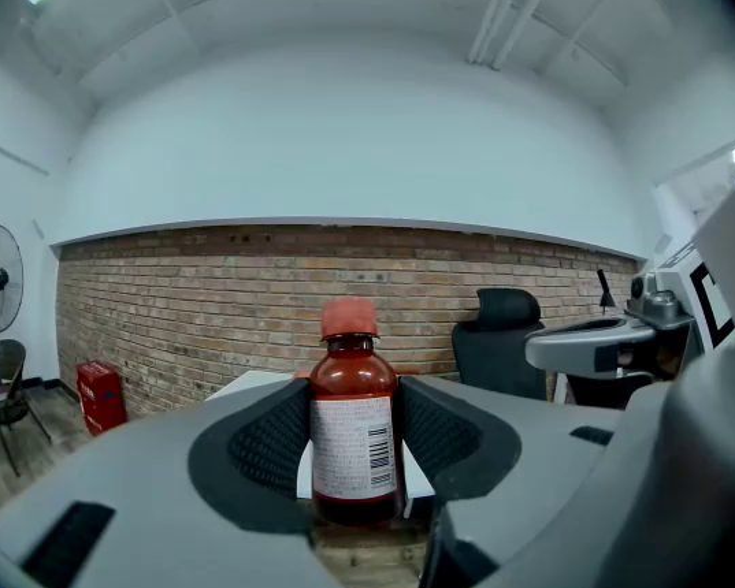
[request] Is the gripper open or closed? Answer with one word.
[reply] Closed
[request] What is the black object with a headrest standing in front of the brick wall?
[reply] An office chair
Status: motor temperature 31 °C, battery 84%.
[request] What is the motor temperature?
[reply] The motor temperature is 31 °C.
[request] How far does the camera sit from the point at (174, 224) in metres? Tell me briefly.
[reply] About 0.718 m from the camera.
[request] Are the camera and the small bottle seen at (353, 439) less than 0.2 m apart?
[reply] Yep.
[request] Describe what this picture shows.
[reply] A gripper's jaws are around a brown bottle with a red cap and a white label, in a room with a brick and white wall, a black office chair and a fan.
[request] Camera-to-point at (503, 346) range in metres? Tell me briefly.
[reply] 0.760 m or so.
